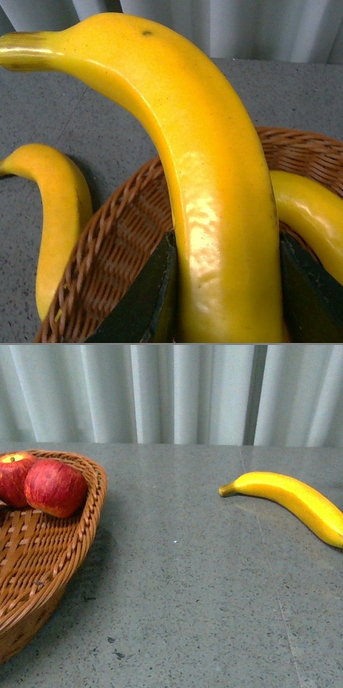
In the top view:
Input: How far into the scene is the raised banana at column 205, row 179, counting from the camera? I need it in centimetres. Answer in a sentence.
Output: The picture puts the raised banana at column 205, row 179 at a depth of 8.3 centimetres.
Input: Which of the spot at column 67, row 139 or the spot at column 233, row 107 is the shorter distance from the camera? Answer in a sentence.
Output: In the comparison between the spot at column 67, row 139 and the spot at column 233, row 107, the closer to the camera is the spot at column 233, row 107.
Input: In this picture, how far from the camera is the spot at column 45, row 193? I need it in centimetres. Answer in a sentence.
Output: The spot at column 45, row 193 appears at a camera distance of 25.6 centimetres.
Input: What's the spatial distance between the spot at column 67, row 139 and the raised banana at column 205, row 179? I need it in centimetres. Answer in a sentence.
Output: Measured point to point, the spot at column 67, row 139 and the raised banana at column 205, row 179 are 29.0 centimetres apart.
Input: Give me the range from the camera to the spot at column 98, row 262. I need it in centimetres. Answer in a sentence.
Output: The z-distance from the camera to the spot at column 98, row 262 is 19.3 centimetres.
